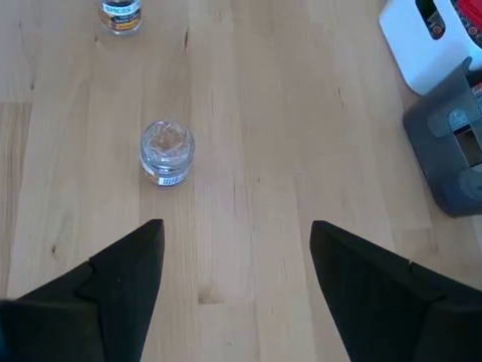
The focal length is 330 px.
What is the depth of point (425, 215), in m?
0.320
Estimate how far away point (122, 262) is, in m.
0.073
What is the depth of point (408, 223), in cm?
31.4
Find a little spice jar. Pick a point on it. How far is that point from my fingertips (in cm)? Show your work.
Where the fingertips would meet: at (241, 235), depth ≈ 10.9 cm
Little spice jar: at (168, 139), depth ≈ 23.5 cm
Forward = object depth − fingertip depth = 23.5 − 10.9 = 12.6 cm
Right of the fingertips ≈ -4.0 cm
Down from the fingertips ≈ -4.7 cm
Distance = √(forward² + right² + down²) = √(12.6² + (-4.0)² + (-4.7)²) = 14.0 cm
